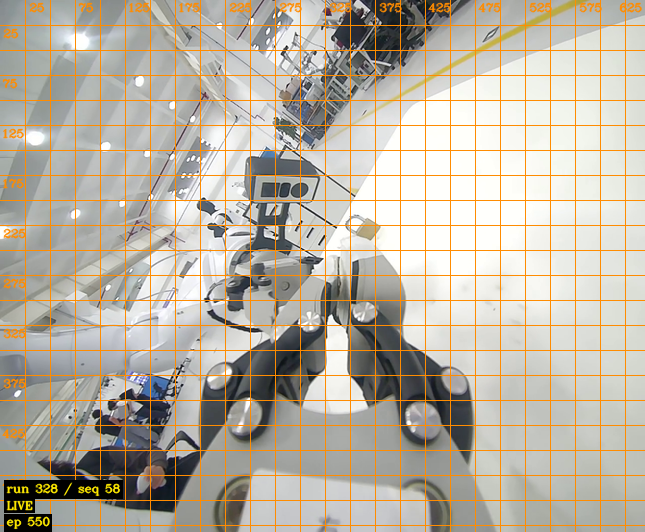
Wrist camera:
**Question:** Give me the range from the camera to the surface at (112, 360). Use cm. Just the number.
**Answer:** 42.3

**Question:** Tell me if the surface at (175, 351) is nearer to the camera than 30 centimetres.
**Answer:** No.

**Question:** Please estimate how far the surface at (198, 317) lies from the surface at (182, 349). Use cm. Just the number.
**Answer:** 7.5

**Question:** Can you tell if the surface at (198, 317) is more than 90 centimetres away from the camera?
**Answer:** No.

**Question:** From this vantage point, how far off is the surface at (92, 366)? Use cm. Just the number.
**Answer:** 41.2

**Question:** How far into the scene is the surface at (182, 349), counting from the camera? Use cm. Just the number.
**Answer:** 46.5

